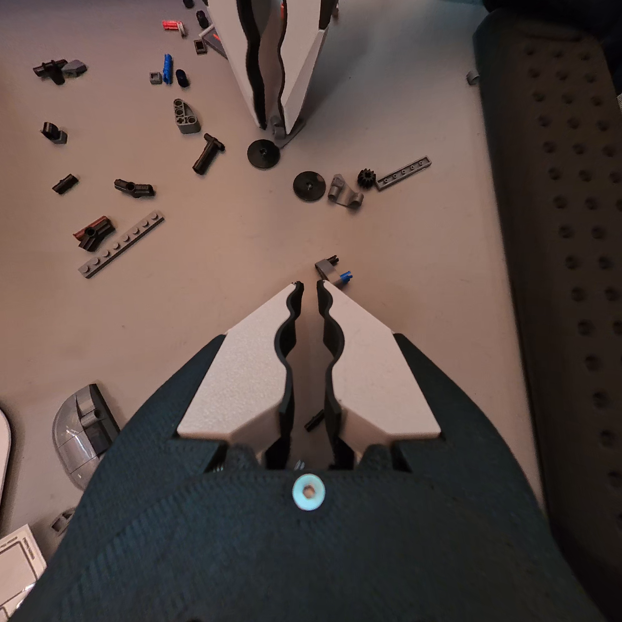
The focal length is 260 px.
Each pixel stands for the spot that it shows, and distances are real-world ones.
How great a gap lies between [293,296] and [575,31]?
1.054ft

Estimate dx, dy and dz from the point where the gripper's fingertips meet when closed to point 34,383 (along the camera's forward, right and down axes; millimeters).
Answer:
(12, -173, 61)

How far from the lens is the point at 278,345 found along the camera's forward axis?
0.090 metres

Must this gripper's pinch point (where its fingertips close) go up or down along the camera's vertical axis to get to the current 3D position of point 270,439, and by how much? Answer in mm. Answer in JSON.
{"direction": "down", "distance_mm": 51}

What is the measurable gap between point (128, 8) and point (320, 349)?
0.321 meters

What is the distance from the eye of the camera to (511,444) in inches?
6.72

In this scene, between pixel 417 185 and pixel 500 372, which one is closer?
pixel 500 372

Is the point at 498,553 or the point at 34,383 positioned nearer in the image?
the point at 498,553

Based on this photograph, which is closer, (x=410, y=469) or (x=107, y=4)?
(x=410, y=469)

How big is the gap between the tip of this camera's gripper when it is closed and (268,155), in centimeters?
11.6

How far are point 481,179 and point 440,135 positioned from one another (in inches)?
1.89

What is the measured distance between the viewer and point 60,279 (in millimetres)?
175

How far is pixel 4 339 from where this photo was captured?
0.167 metres

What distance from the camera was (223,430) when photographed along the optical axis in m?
0.064

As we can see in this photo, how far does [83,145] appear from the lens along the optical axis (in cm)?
19.3

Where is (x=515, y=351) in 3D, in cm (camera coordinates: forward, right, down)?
(18.2, 14.2, 2.8)

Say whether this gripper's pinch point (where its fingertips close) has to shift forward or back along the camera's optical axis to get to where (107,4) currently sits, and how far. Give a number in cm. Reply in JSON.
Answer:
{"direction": "forward", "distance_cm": 6.4}

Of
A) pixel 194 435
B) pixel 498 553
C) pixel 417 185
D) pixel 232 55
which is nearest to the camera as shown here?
pixel 498 553

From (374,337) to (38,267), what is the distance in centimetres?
22.6

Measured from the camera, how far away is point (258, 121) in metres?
0.193

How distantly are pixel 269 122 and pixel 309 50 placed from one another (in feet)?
0.203

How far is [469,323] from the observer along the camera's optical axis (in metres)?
0.184

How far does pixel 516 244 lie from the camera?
187 millimetres

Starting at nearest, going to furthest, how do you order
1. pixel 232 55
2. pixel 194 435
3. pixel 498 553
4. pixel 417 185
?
pixel 498 553 < pixel 194 435 < pixel 232 55 < pixel 417 185

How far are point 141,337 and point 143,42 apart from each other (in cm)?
23.9

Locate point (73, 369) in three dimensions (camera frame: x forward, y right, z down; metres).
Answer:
(0.166, -0.151, 0.037)

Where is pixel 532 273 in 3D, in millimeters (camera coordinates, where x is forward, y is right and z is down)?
(178, 151, -26)
